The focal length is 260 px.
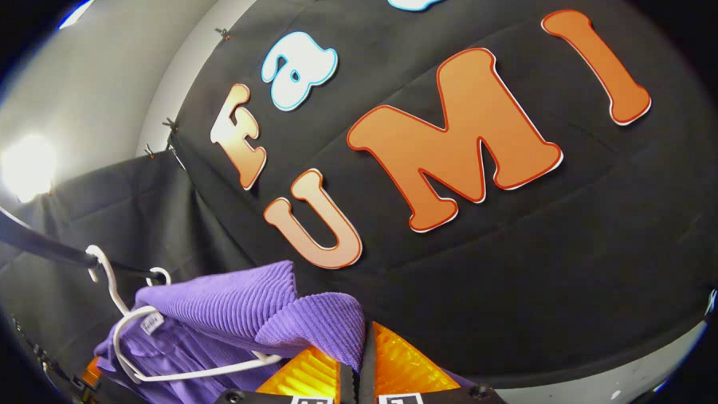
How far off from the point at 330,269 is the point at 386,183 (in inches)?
16.10

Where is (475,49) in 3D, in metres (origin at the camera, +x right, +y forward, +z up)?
(0.236, 0.387, 0.356)

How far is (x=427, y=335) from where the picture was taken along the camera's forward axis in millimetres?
769

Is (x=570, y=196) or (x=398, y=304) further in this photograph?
(x=398, y=304)

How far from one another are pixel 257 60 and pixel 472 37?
61.3 centimetres

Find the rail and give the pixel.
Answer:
[41, 237]

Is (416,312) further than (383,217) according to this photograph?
Yes

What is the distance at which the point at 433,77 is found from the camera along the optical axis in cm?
45.4

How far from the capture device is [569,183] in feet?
1.31

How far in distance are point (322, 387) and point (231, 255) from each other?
1086 mm

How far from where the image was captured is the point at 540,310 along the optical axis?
533 mm

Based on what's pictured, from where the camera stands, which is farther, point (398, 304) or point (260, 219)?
point (260, 219)

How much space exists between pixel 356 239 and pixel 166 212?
825 mm

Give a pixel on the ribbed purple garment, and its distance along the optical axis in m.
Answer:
(240,312), 0.120 m

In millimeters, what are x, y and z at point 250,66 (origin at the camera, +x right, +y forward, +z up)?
(-342, 655, 501)

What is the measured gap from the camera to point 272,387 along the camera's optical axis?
6.9 centimetres

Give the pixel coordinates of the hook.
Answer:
[103, 262]

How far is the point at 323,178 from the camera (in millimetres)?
667

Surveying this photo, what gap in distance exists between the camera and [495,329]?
63.1 cm

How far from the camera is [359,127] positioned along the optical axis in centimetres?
57.0
